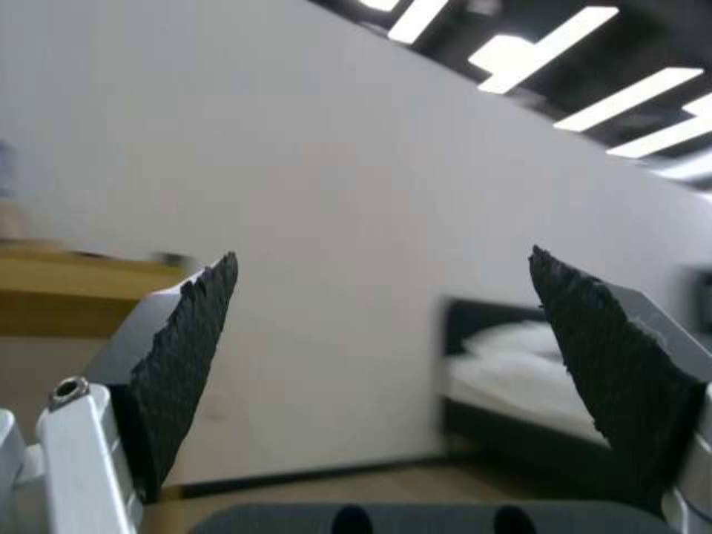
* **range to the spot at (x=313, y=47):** 7 ft
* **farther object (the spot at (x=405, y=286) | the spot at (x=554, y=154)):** the spot at (x=554, y=154)
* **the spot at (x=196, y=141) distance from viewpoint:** 6 ft
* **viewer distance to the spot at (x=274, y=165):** 6 ft
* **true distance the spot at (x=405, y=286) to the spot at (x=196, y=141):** 4 ft
